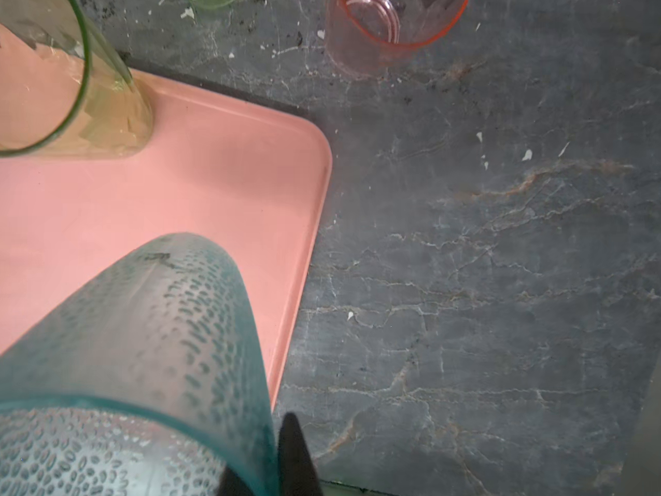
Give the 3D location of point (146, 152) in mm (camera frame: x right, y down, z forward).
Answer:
(-154, -74, 266)

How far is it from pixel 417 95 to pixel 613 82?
176mm

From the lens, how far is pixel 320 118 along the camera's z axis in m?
0.297

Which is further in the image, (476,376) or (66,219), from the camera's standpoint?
(476,376)

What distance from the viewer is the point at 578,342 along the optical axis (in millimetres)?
381

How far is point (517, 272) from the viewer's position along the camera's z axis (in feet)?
1.170

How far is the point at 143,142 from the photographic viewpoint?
0.823ft

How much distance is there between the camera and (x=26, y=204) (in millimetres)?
250

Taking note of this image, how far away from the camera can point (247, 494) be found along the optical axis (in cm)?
6.6

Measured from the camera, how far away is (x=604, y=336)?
1.265ft

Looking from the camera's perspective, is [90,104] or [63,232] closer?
[90,104]

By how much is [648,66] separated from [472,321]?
260 millimetres

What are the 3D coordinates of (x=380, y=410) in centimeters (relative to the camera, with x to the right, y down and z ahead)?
(4.2, 14.2, 34.8)

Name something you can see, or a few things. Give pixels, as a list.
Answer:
- tilted teal-grey glass [146,348]

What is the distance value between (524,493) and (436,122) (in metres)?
0.348

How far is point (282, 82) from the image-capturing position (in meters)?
0.285

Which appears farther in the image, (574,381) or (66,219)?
(574,381)

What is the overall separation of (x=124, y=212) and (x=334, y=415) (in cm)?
25.6
